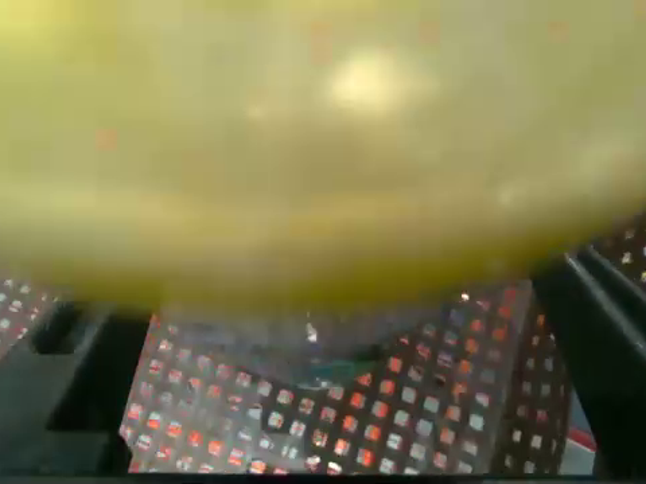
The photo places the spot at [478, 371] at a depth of 0.193 m.
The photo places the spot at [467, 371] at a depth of 0.193 m.
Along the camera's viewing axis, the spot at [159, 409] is 0.200 m out.
